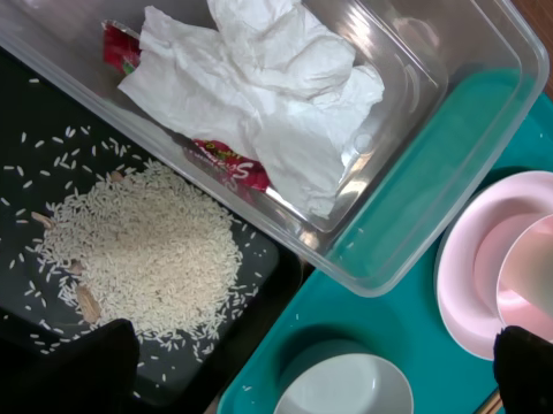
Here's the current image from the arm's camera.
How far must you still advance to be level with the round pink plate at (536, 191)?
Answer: 0.259 meters.
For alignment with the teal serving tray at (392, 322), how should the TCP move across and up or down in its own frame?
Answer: 0.069 meters to the right / 0.176 meters down.
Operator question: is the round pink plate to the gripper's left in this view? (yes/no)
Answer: No.
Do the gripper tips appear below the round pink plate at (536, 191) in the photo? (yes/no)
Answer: Yes.
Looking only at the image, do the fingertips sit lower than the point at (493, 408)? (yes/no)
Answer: No.
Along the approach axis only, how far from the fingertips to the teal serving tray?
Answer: 0.195 meters.
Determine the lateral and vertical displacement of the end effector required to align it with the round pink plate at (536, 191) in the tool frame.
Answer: 0.210 meters to the right / 0.071 meters down.
